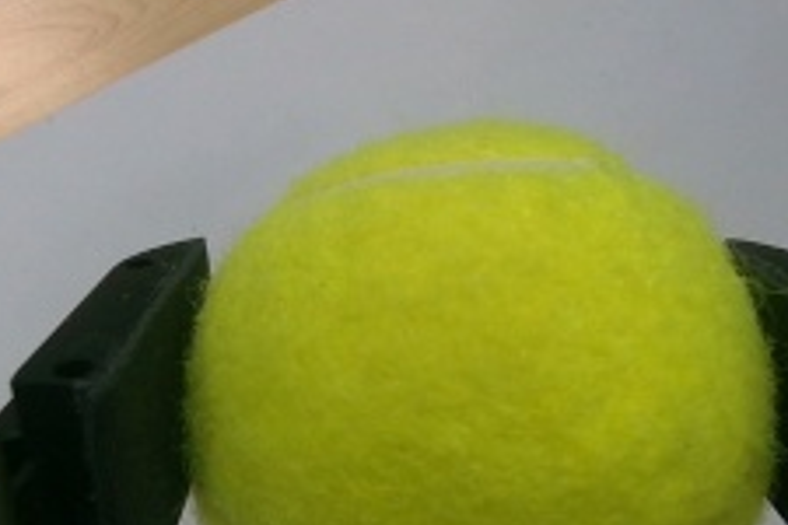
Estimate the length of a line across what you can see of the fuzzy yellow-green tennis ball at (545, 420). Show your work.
True size ≈ 6.7 cm
Edge pixels: (190, 420), (772, 420)
Size in the image = 772 − 190 = 582 px
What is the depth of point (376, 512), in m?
0.076
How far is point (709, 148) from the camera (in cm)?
29.4
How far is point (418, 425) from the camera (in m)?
0.075
